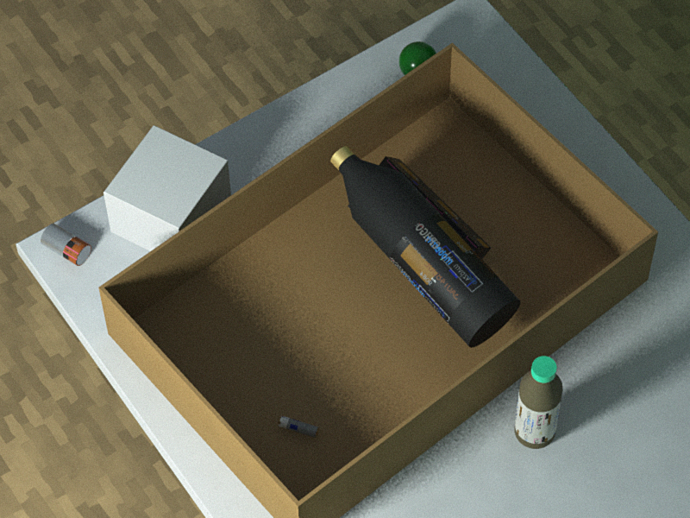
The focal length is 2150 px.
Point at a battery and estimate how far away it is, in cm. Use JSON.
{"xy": [298, 426], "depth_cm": 274.2}
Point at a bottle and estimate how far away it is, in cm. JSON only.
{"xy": [538, 404], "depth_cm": 264.0}
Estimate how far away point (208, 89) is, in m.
3.812
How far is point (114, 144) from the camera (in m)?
3.751
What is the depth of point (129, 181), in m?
2.842
